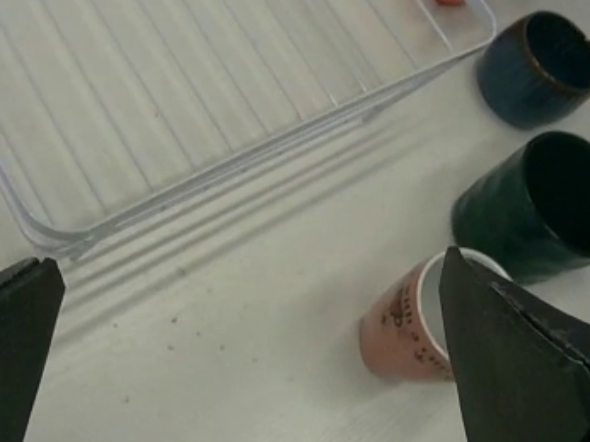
[request] If the dark green cup at 509,214 were moved to the other side of the brown cup at 401,335, which way would it travel in the picture, left or right?
[reply] left
[request] If this photo were printed on thin paper and viewed through the back against a light, would the brown cup at 401,335 appear to the right or left of the dark green cup at 509,214?
[reply] right
